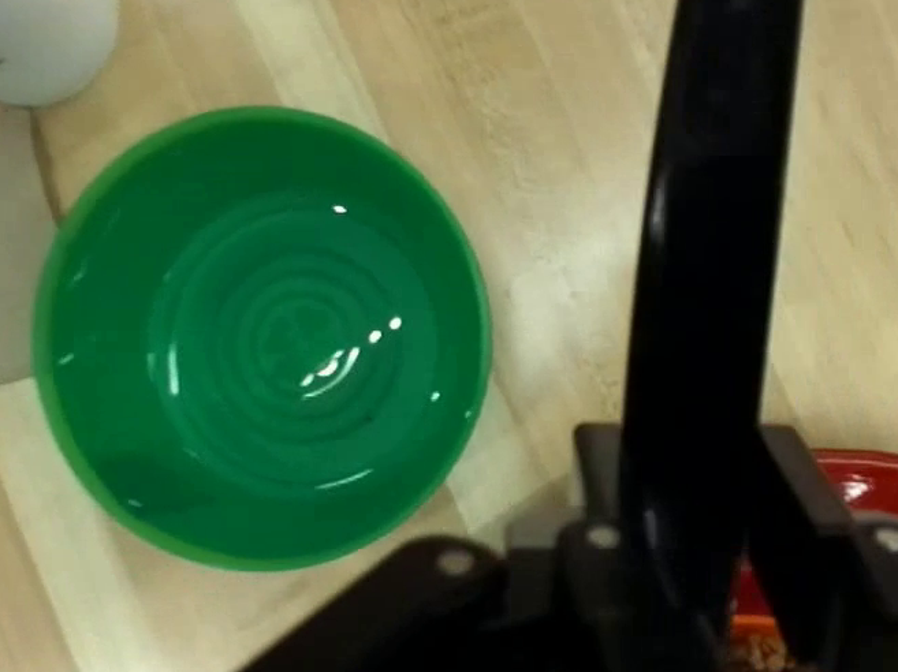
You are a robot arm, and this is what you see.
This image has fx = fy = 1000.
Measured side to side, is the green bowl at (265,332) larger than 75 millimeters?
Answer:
yep
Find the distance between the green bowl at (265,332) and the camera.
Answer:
It's roughly 30.0 centimeters from the lens.
